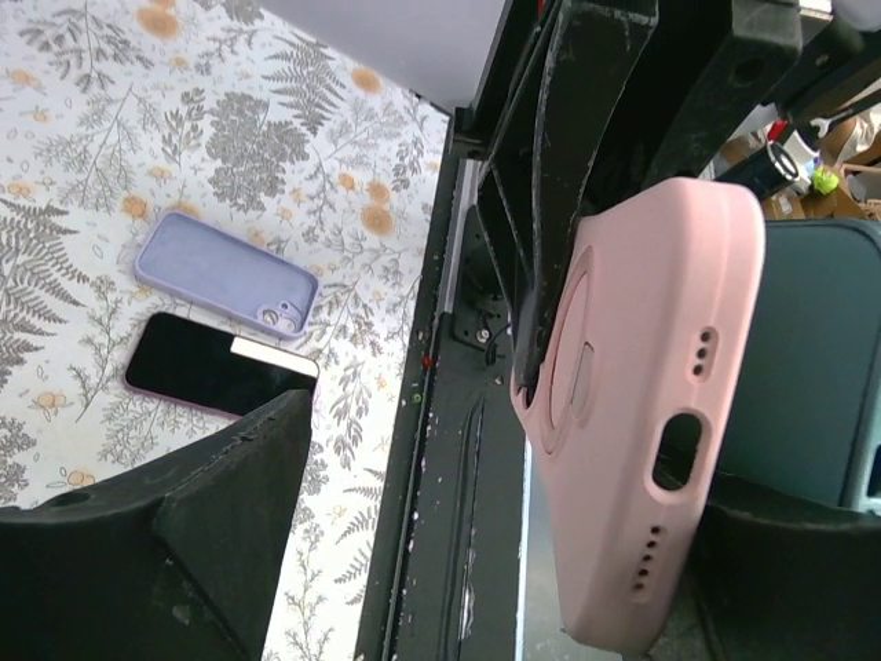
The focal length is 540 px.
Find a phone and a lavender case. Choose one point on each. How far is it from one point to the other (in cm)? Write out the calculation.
Phone: pixel (187, 361), depth ≈ 43.3 cm
Lavender case: pixel (190, 260), depth ≈ 47.1 cm
Gap in the image plane ≈ 8.8 cm
Depth gap = 47.1 - 43.3 = 3.8 cm
Total distance = √(gap in the image plane² + depth gap²) = √(8.8² + 3.8²) = 9.6 cm
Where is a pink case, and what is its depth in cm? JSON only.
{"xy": [662, 282], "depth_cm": 7.3}
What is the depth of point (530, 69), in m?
0.15
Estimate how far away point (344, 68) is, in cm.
67.8
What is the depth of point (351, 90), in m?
0.67
